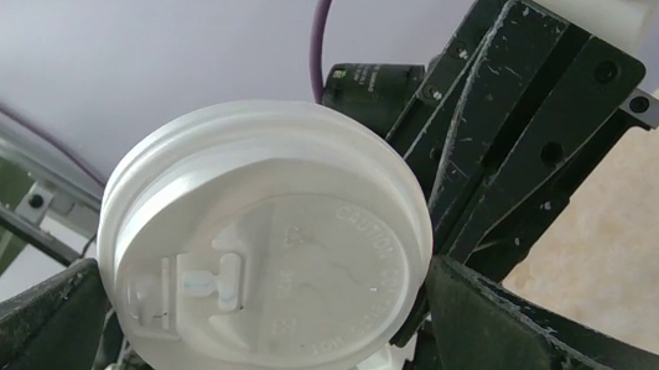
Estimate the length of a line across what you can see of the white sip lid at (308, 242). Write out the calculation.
Physical size ≈ 8.3 cm
Edges: (98, 249), (431, 239)
Size in pixels = √((431 - 98)² + (249 - 239)²) = 333 px
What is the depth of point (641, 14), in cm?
19.1
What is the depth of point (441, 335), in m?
0.139
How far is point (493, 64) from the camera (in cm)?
18.6
